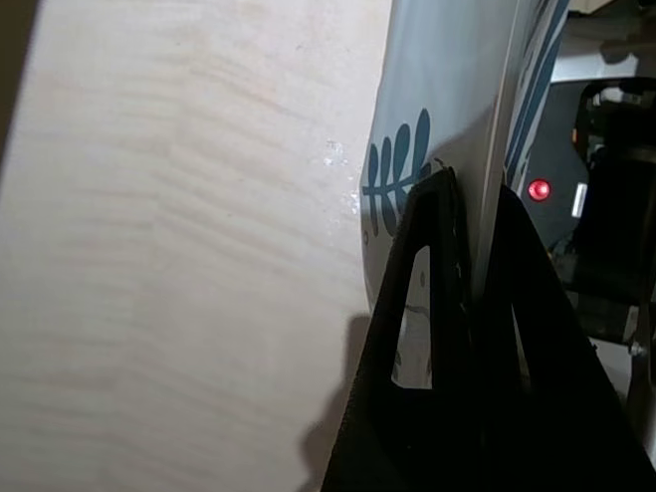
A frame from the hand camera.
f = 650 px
point column 31, row 451 z-depth: 32 centimetres.
measured depth of point column 131, row 149: 31 centimetres.
depth to point column 460, row 142: 12 centimetres.
range to point column 318, row 416: 30 centimetres.
dist point column 460, row 142 to point column 31, row 451: 28 centimetres.
